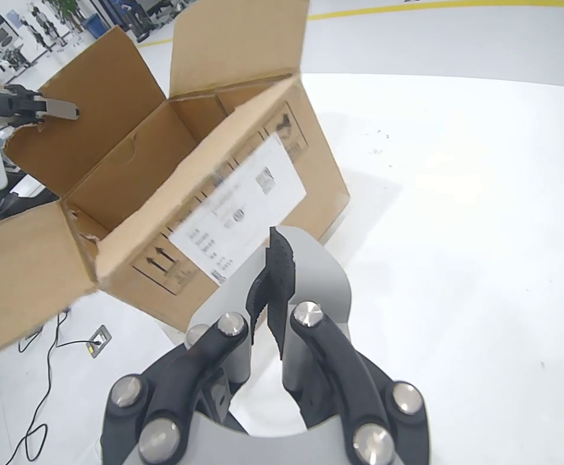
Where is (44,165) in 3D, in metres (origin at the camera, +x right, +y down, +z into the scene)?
(-0.316, -0.090, 0.359)

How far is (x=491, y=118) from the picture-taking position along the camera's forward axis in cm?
38.9

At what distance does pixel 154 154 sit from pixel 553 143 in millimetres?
524

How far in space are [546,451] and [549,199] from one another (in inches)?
9.64

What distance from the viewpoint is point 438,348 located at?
258 millimetres

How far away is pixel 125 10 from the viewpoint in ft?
15.715

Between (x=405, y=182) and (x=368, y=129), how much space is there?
0.136 meters

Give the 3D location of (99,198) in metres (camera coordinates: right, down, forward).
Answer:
(-0.258, -0.048, 0.388)

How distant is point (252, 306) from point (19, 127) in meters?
0.416

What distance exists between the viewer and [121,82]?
1.250ft

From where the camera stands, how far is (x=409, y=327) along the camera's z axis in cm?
27.8

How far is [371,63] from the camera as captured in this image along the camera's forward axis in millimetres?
1723

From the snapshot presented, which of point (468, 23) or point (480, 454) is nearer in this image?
point (480, 454)

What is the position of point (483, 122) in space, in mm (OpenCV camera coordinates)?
(278, -153, 391)

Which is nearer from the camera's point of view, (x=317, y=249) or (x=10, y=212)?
(x=317, y=249)

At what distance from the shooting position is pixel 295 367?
8.9 centimetres

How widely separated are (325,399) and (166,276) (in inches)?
7.07

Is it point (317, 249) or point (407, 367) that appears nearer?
point (317, 249)

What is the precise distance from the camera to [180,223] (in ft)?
0.705

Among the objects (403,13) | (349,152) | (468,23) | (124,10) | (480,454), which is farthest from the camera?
(124,10)

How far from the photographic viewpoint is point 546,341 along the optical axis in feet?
0.750

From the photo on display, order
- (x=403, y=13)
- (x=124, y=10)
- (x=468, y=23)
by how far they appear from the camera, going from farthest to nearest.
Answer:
1. (x=124, y=10)
2. (x=403, y=13)
3. (x=468, y=23)

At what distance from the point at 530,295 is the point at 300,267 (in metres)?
0.276
